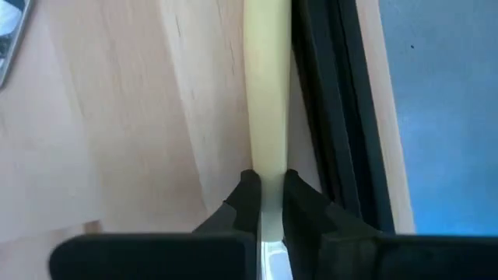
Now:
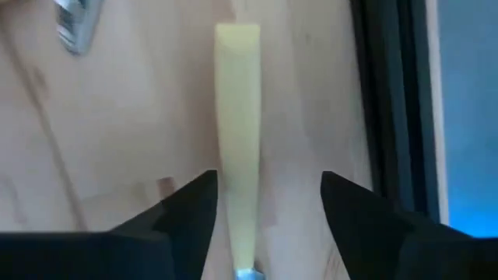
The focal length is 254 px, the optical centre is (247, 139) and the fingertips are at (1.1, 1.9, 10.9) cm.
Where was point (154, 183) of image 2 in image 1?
[80, 227]
